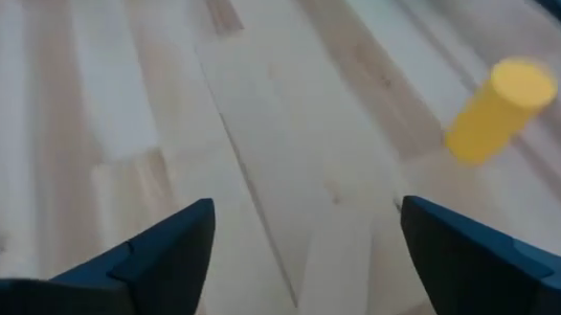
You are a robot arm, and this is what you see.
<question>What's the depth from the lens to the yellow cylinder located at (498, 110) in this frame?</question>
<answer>Approx. 0.168m.</answer>
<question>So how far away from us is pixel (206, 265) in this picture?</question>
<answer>Approx. 0.097m.</answer>
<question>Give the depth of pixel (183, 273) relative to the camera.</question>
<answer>Approx. 0.081m.</answer>
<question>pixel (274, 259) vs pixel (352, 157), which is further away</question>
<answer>Pixel (352, 157).</answer>
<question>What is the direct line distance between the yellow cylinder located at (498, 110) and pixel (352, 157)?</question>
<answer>Approx. 0.082m.</answer>
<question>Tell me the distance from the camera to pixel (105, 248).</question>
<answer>Approx. 0.191m.</answer>
